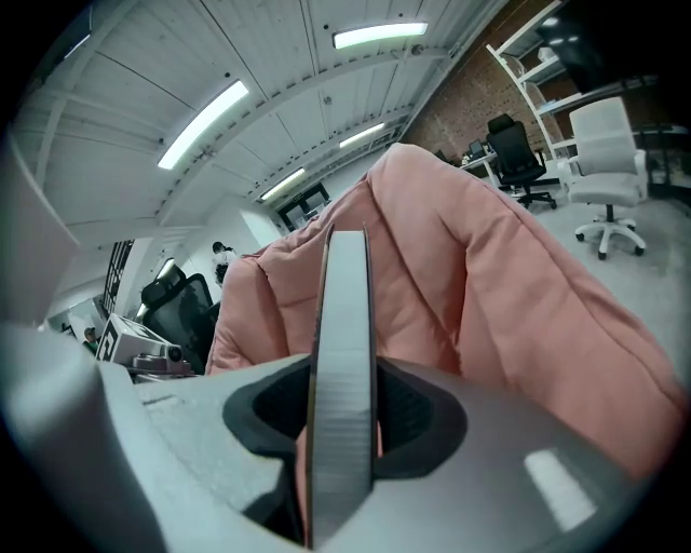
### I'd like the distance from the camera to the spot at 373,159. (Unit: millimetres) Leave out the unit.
4400

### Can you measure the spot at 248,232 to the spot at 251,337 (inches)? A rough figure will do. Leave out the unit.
140

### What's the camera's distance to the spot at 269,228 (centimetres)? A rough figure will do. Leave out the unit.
400

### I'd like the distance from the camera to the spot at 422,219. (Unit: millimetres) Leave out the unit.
238

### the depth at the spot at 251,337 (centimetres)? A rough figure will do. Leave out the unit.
36

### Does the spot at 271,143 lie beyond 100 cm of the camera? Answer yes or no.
Yes.

